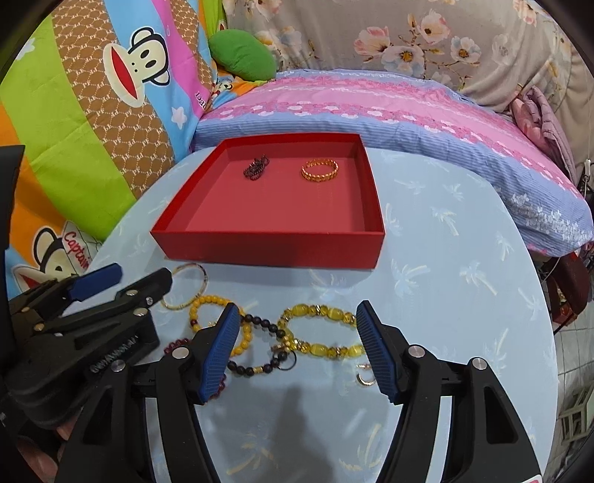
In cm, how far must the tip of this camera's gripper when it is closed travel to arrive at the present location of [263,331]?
7.9

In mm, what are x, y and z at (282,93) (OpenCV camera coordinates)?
(-49, -500, 612)

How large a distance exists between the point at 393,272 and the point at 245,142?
12.63 inches

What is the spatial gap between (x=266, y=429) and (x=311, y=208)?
0.248 metres

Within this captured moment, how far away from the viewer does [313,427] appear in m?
0.136

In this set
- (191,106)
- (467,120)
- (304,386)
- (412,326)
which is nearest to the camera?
(304,386)

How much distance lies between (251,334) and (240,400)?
60mm

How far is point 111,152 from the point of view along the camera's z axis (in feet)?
0.957

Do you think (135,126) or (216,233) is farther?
(135,126)

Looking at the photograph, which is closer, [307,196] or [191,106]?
[307,196]

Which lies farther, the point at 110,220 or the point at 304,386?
the point at 110,220

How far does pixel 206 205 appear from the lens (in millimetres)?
315

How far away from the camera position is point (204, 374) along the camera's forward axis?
0.221 feet

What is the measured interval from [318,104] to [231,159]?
0.297 metres

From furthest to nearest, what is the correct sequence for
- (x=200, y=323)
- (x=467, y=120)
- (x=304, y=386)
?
(x=467, y=120) > (x=200, y=323) > (x=304, y=386)

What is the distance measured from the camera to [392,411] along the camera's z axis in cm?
13.6

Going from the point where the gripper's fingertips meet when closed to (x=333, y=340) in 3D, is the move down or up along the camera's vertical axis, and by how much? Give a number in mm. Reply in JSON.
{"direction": "down", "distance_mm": 40}

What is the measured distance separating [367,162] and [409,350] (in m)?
0.247

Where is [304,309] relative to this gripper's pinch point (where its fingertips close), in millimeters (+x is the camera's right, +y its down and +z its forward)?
(5, 15, 69)

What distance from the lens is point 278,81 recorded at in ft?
2.585

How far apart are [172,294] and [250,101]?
618 mm

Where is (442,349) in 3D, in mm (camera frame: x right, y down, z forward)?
(127, 88, 160)

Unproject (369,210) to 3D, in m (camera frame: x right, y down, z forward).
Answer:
(0.080, -0.044, 0.248)

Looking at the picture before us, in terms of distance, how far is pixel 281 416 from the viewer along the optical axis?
5.66 inches

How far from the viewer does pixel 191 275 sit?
0.780 ft

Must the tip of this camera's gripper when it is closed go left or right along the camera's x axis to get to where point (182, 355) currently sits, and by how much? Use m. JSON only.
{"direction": "left", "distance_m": 0.043}

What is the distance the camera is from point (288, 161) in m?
0.377
